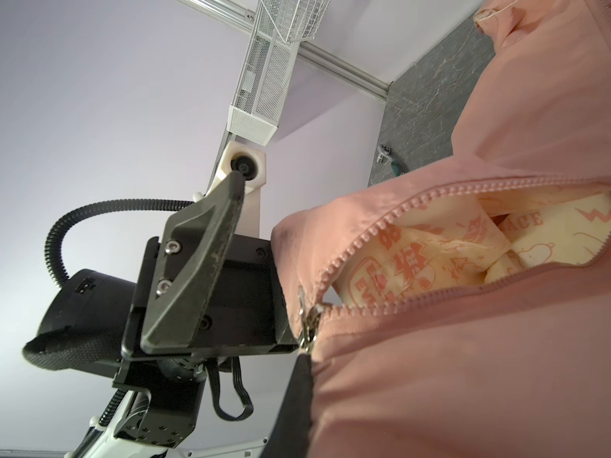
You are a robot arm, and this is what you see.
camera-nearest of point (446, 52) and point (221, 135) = point (446, 52)
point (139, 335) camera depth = 133 mm
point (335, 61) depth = 712 mm
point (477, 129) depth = 295 mm
